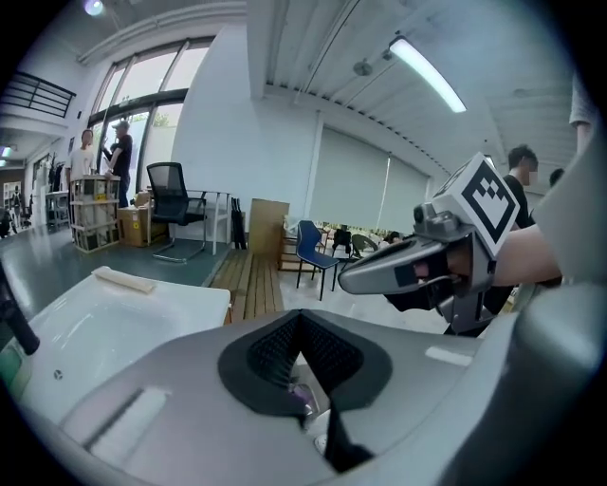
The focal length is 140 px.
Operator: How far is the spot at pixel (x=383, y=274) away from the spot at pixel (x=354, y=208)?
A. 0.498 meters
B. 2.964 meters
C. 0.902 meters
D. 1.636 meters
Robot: B. 2.964 meters
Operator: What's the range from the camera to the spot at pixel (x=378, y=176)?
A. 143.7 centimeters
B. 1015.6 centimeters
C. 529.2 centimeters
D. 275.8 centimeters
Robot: D. 275.8 centimeters
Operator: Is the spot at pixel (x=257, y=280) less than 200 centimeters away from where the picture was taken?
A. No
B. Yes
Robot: B. Yes
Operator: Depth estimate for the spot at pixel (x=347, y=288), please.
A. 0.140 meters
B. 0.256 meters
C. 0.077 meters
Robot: A. 0.140 meters
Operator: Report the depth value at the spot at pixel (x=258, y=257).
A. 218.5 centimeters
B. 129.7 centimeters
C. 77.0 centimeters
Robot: A. 218.5 centimeters
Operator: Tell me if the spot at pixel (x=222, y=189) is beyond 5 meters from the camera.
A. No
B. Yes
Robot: A. No
